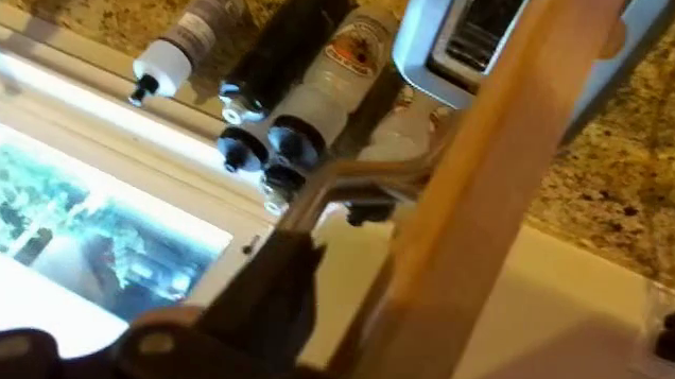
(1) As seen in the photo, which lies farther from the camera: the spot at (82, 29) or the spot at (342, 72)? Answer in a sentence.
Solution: It's the spot at (82, 29).
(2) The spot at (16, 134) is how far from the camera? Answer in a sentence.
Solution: It's roughly 115.9cm from the lens.
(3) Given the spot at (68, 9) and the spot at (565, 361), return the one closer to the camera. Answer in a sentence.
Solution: The spot at (565, 361) is the nearer one.
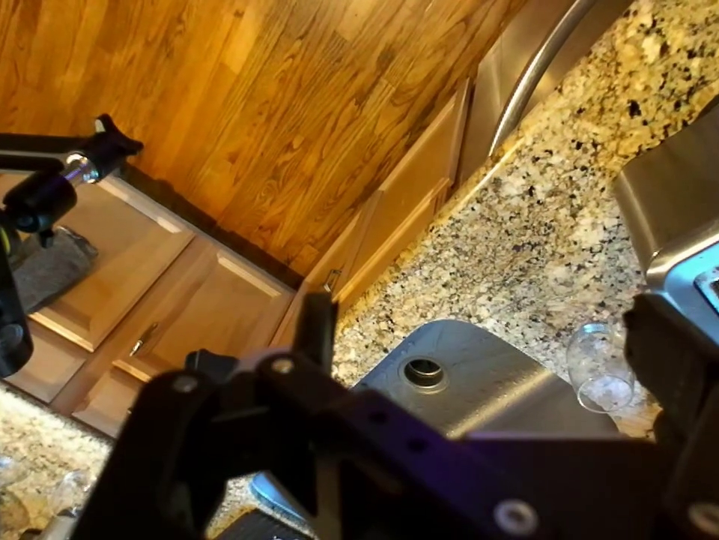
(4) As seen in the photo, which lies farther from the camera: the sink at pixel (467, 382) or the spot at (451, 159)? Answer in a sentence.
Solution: It's the sink at pixel (467, 382).
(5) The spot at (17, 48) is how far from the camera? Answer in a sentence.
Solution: It's roughly 179.3cm from the lens.
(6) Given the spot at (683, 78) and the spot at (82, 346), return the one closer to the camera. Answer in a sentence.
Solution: The spot at (683, 78) is the nearer one.
